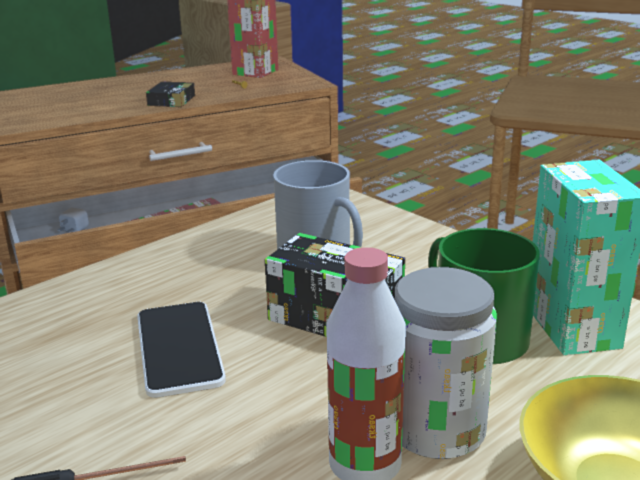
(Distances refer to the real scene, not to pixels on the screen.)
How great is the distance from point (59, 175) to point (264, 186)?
48.6cm

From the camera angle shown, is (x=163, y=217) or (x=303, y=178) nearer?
(x=303, y=178)

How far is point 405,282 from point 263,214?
1.557 ft

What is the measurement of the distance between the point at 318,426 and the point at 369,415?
0.345 ft

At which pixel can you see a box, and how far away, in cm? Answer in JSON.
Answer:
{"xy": [585, 255], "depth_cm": 72.1}

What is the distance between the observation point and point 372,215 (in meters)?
1.063

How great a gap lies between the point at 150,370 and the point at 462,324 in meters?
0.309

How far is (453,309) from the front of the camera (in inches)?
23.11

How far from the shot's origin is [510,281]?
0.719m

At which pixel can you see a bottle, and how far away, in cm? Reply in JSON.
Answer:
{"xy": [365, 372], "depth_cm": 57.1}

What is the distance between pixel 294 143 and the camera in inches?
64.07

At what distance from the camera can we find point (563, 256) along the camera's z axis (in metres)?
0.746

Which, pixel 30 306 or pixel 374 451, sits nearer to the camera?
pixel 374 451

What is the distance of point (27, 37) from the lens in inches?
83.60

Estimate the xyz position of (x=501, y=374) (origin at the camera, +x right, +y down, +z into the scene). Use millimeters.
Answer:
(166, 123, 742)

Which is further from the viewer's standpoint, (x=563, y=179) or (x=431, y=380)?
(x=563, y=179)

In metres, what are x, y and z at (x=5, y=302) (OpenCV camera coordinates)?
(-0.340, 0.068, 0.878)

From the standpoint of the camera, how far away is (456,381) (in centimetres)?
60.3

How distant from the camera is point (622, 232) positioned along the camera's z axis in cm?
71.7
